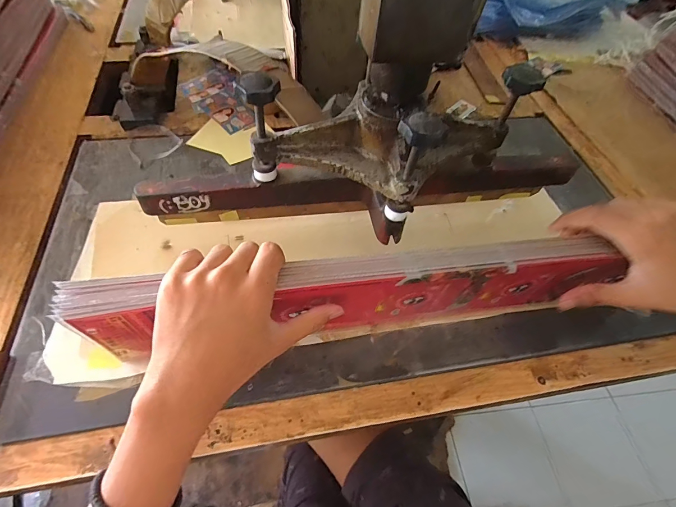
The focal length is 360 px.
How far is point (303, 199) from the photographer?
0.384 metres

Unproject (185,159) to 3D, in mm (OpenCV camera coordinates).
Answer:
(-216, -133, 504)

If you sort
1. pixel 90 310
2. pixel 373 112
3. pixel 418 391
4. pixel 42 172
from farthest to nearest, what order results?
pixel 42 172
pixel 418 391
pixel 373 112
pixel 90 310

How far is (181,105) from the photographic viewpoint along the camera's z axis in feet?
1.913

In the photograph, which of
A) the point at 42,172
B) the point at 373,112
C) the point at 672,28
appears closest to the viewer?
the point at 373,112

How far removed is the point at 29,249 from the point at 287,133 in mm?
337

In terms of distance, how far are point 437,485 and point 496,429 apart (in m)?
0.873

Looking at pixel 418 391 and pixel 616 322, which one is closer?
pixel 418 391

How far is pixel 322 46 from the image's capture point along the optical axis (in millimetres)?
539

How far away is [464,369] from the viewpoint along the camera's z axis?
1.193 ft

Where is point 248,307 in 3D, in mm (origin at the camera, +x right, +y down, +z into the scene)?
(-61, 37, 242)

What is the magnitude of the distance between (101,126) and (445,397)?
604 mm

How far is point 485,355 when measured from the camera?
0.370 m

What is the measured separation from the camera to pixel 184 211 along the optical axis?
14.49 inches

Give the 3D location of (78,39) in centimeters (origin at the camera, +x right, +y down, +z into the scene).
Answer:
(-49.8, -41.1, 68.5)

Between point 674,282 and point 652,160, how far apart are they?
0.361 metres

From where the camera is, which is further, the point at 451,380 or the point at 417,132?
the point at 451,380

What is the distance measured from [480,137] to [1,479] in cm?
51.7

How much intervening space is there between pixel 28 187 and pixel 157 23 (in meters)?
0.343

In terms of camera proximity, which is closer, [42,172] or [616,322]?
[616,322]

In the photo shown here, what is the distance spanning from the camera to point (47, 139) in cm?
51.0

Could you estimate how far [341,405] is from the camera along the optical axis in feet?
1.087

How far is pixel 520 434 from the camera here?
1173 millimetres
